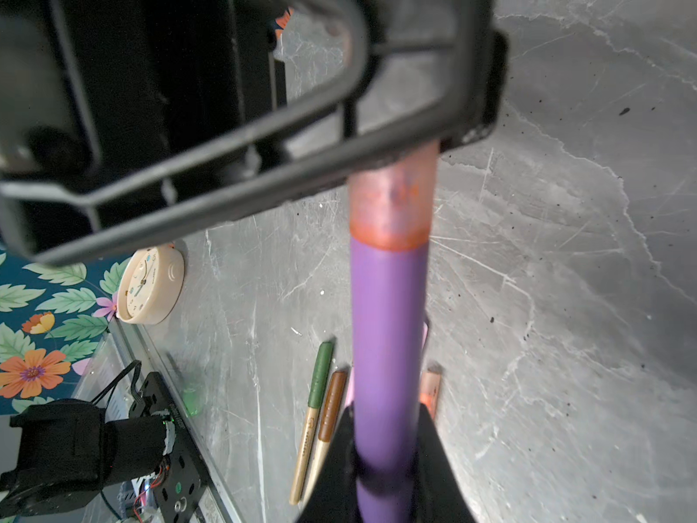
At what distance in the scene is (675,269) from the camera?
16.4cm

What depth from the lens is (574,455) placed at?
0.576 ft

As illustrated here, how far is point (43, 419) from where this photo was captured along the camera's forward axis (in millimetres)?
333

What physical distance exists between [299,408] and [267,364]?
68mm

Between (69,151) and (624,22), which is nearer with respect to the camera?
(69,151)

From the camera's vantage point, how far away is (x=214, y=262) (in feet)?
1.57

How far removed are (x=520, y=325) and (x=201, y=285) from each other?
445mm

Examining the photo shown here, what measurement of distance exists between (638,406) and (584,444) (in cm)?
4.0

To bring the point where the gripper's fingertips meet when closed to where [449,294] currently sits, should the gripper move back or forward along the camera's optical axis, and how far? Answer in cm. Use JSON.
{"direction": "forward", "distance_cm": 15.3}

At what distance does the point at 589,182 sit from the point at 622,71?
0.306 feet

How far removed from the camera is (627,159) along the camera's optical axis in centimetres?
19.2

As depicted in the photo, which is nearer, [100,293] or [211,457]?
[211,457]

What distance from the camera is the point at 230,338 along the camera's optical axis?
1.339 ft

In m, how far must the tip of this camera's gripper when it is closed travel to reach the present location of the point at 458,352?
0.16

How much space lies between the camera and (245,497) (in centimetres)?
32.8

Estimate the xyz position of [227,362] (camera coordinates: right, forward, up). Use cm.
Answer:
(-15.1, 40.0, -12.1)

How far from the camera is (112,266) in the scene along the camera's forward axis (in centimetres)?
59.9

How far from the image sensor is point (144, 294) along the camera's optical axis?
51.2 centimetres

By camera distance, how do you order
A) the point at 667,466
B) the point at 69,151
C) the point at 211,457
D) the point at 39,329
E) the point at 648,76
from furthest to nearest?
the point at 39,329
the point at 211,457
the point at 648,76
the point at 667,466
the point at 69,151

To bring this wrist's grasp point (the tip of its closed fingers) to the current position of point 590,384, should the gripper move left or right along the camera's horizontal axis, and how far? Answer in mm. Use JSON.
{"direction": "right", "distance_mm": 150}

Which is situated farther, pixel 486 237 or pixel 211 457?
pixel 211 457

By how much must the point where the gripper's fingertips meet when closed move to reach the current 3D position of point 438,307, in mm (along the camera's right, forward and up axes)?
(70, 157, 10)

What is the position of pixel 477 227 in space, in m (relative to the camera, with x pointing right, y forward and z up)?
(0.115, 0.247, 0.028)

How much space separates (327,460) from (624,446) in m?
0.20

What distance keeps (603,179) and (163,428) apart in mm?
533

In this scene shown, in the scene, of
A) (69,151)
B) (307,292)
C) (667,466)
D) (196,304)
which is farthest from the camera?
(196,304)

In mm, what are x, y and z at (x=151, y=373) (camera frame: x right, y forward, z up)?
(-287, 477, -155)
